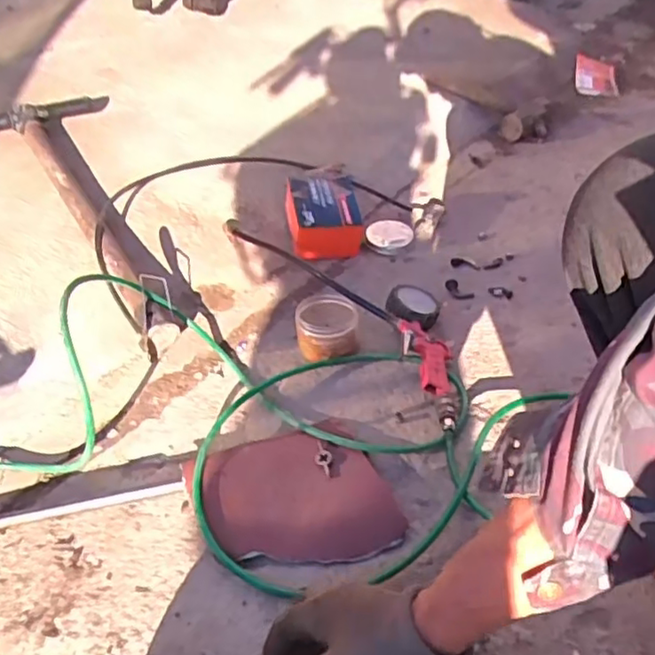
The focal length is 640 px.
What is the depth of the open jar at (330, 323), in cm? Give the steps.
Edge pixels: (325, 293), (325, 359)
Real size ≈ 9.2 cm
Apparent size = 359 - 293 = 66 px
Distance from the camera = focal length × real size / apparent size = 640 × 9.2 / 66 = 89.2 cm
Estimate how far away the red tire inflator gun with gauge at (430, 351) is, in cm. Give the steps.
Edge pixels: (392, 287), (455, 424)
Real size ≈ 20.1 cm
Apparent size = √((455 - 392)² + (424 - 287)²) = 151 px
Distance from the camera = focal length × real size / apparent size = 640 × 20.1 / 151 = 85.2 cm
